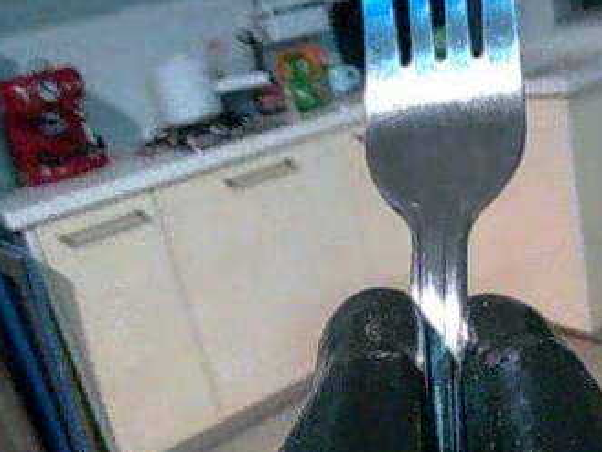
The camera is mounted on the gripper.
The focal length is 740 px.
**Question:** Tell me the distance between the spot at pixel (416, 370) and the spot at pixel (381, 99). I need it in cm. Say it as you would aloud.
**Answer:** Five centimetres.

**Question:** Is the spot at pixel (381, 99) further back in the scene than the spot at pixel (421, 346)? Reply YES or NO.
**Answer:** YES.

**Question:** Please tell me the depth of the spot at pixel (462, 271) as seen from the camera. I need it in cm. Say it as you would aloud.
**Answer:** Ten centimetres.

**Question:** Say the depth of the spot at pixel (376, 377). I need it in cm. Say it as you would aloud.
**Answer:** Seven centimetres.

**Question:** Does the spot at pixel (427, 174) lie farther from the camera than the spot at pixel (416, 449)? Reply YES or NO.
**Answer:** YES.

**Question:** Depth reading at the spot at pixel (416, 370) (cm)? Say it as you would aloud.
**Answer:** Eight centimetres.

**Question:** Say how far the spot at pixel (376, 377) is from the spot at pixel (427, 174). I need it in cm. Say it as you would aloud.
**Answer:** Four centimetres.

